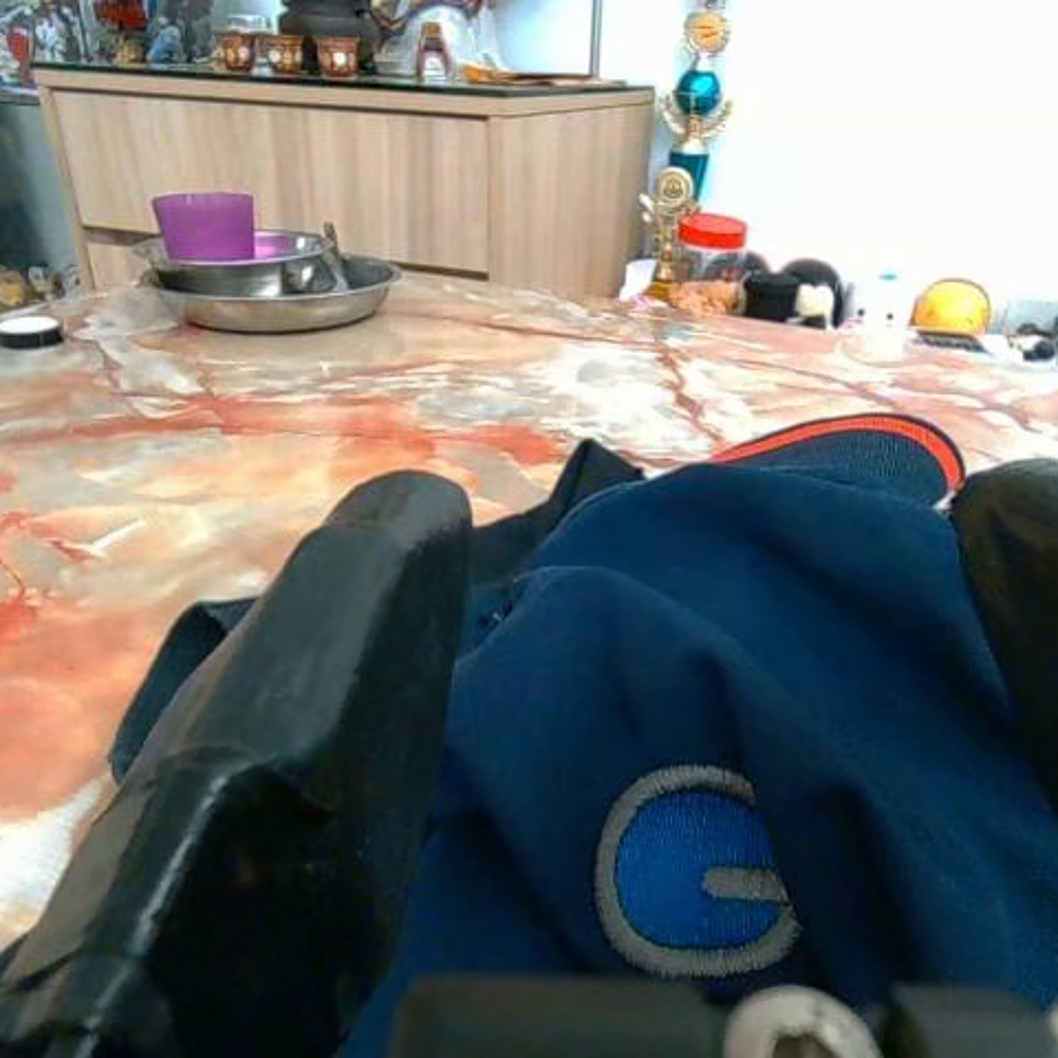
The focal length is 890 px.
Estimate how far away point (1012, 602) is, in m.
0.09
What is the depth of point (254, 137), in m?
0.96
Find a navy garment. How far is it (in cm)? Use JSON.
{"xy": [728, 695], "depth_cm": 11.7}
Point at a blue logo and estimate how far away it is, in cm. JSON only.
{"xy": [695, 904], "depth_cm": 11.3}
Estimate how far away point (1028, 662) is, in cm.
8.7
